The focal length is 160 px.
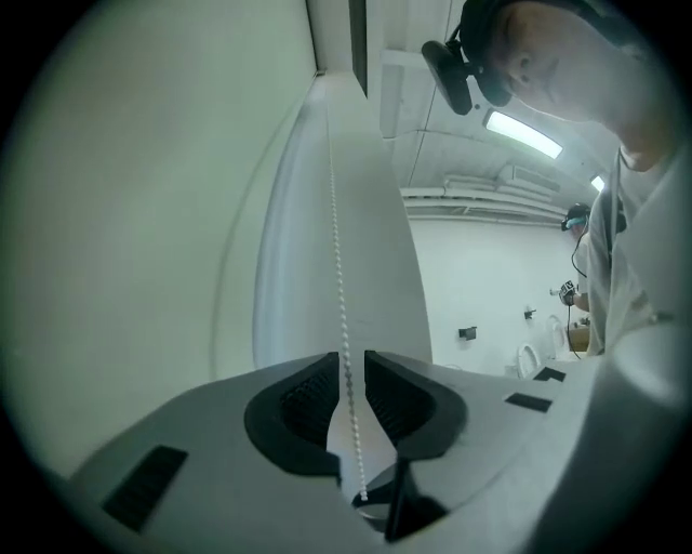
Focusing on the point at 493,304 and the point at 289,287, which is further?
the point at 493,304

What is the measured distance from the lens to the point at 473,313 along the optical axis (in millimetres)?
1558

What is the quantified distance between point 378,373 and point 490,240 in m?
2.635

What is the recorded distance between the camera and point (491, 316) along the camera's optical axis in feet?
4.989

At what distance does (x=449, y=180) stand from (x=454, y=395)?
7.101ft

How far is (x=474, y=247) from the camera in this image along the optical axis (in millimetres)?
1793

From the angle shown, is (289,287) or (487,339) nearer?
(289,287)

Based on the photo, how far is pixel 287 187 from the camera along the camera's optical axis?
252 mm

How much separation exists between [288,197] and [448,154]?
1.962 meters

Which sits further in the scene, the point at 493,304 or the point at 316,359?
the point at 493,304

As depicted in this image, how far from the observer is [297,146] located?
11.35 inches

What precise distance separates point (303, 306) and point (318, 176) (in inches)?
8.40

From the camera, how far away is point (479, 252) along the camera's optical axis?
1766 millimetres

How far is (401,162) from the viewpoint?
149.0 centimetres

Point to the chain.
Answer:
(335, 248)

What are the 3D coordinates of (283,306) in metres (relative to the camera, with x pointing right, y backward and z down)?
(-0.083, -0.200, 0.041)

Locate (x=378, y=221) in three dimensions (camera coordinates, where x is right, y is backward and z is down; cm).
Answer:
(4.2, -21.3, -7.3)

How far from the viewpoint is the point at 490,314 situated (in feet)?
5.019
